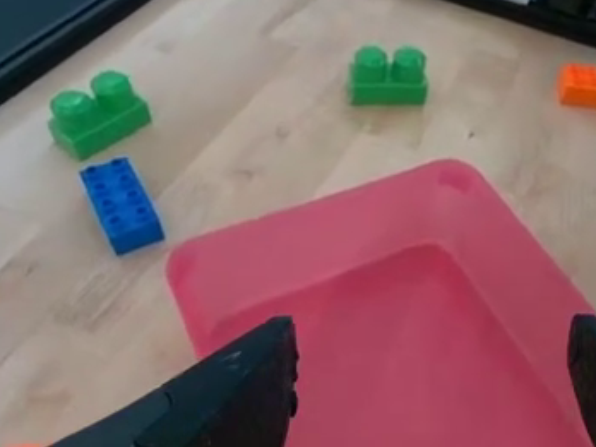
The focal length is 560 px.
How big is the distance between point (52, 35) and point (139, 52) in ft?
0.219

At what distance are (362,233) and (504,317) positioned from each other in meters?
0.102

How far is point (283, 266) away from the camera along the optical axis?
33.2cm

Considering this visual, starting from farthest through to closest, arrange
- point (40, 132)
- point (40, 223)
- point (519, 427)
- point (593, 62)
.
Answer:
point (593, 62) > point (40, 132) > point (40, 223) > point (519, 427)

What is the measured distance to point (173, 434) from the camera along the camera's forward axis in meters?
0.065

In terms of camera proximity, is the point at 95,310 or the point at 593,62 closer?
the point at 95,310

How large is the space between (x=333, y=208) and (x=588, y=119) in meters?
0.283

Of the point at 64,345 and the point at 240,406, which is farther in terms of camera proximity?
the point at 64,345

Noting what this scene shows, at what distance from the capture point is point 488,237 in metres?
0.323

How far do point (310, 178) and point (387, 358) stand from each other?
0.152 metres

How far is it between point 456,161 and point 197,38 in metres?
0.297

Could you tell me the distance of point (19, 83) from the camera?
0.469m

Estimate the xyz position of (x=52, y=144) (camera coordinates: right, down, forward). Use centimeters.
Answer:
(-17.5, -5.6, 43.4)

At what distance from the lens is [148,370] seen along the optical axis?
315 millimetres

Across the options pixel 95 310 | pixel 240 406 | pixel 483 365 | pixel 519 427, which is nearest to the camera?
pixel 240 406

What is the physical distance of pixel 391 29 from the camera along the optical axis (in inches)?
21.19

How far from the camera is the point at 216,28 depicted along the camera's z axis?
534 millimetres

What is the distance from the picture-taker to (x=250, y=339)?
0.097 m

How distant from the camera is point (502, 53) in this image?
51.6 cm

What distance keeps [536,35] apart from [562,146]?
0.167 meters

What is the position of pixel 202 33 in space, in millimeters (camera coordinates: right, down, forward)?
(-83, -172, 529)

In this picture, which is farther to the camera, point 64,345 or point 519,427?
point 64,345

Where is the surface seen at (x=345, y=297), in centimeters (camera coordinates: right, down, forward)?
(3.0, 4.6, 34.4)
